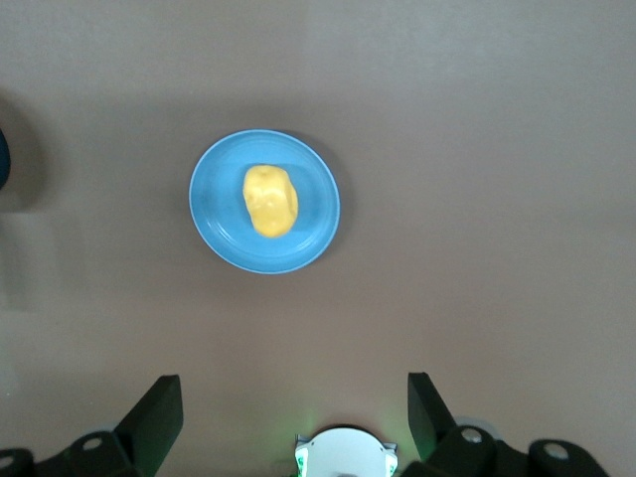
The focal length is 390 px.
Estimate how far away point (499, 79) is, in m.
0.44
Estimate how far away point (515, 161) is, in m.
0.47
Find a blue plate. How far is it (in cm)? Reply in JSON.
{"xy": [313, 233], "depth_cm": 52.5}
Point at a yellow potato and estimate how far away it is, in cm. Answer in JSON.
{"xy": [271, 199], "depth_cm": 46.5}
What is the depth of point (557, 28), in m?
0.41
